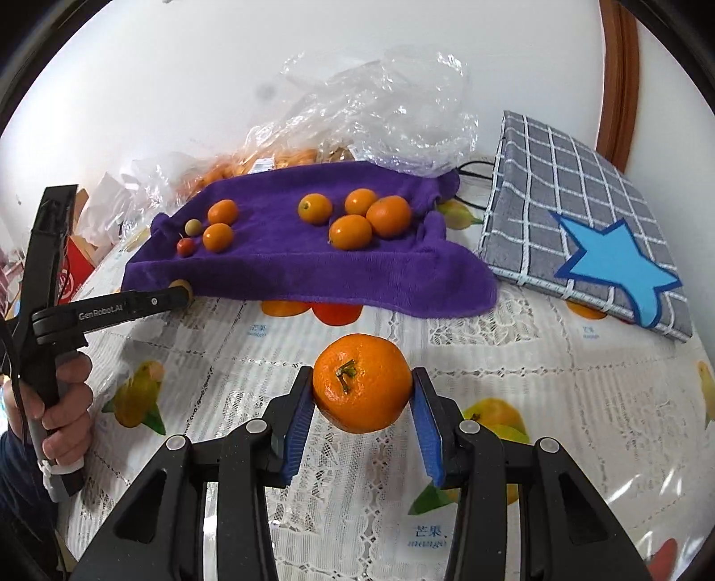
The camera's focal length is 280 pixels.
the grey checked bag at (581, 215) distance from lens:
21.6 centimetres.
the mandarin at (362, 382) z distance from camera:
9.6 centimetres.
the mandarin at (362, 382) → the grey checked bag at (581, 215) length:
29.3 centimetres.
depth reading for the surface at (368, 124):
33.2 centimetres.
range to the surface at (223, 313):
21.0 centimetres.
